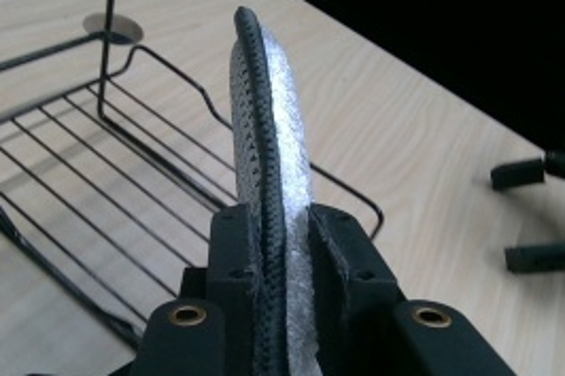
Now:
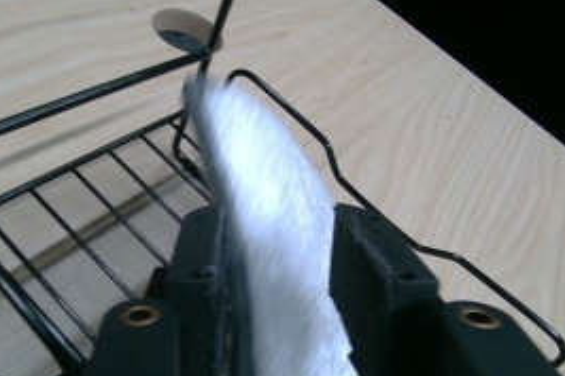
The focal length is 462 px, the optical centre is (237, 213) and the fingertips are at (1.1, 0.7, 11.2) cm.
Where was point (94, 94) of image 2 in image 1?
[21, 61]
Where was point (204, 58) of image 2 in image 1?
[104, 37]
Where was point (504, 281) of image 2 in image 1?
[380, 196]
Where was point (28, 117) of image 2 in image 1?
out of view
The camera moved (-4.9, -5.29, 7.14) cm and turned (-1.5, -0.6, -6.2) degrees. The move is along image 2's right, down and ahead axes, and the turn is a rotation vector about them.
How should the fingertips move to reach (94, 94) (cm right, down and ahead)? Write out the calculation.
In image 1: (21, 61)
Lens distortion: small
Without the rotation = (21, 61) rotated by (1.5, 0.6, 6.2) degrees = (43, 26)
Parallax in y = 26 - 94 = -68 px
Pixels from centre = 26 - 213 = -187 px
Depth = (focal length * move down - pixels from centre * move ahead) / parallax = (462 * (-5.29) - (-187) * 7.14) / (-68) = (-2443.98 - (-1335.18)) / (-68) = -1108.8 / (-68) = 16.3 cm
Right of the camera = (x - centre x) * depth / focal length = (94 - 237) * 16.3 / 462 = -5.0 cm
Down from the camera = (y - centre y) * depth / focal length = (94 - 213) * 16.3 / 462 = -4.2 cm
Offset = (right, down, depth) - fingertips = (-5.0, -4.2, 16.3) - (1.1, 0.7, 11.2) = (-6.1, -4.9, 5.1) cm
Between the fingers? no
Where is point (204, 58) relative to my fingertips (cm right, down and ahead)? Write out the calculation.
In image 1: (104, 37)
Lens distortion: small
Without the rotation = (104, 37) rotated by (1.5, 0.6, 6.2) degrees = (128, 10)
Parallax in x = 128 - 204 = -76 px
Pixels from centre = 128 - 237 = -109 px
Depth = (focal length * move right - pixels from centre * move ahead) / parallax = (462 * (-4.9) - (-109) * 7.14) / (-76) = (-2263.8 - (-778.26)) / (-76) = -1485.54 / (-76) = 19.5 cm
Right of the camera = (x - centre x) * depth / focal length = (204 - 237) * 19.5 / 462 = -1.4 cm
Down from the camera = (y - centre y) * depth / focal length = (58 - 213) * 19.5 / 462 = -6.5 cm
Offset = (right, down, depth) - fingertips = (-1.4, -6.5, 19.5) - (1.1, 0.7, 11.2) = (-2.5, -7.2, 8.3) cm
Between the fingers? no
